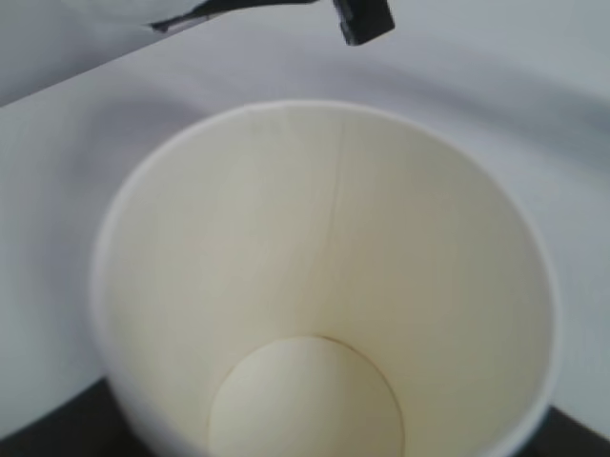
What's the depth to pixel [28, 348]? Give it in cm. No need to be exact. 21 centimeters
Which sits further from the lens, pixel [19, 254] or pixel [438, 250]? pixel [19, 254]
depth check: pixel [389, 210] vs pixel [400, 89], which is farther pixel [400, 89]
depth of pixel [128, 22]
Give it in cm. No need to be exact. 43 centimeters
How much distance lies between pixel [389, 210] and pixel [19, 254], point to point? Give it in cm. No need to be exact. 21 centimeters
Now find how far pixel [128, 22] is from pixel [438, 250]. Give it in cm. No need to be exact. 42 centimeters
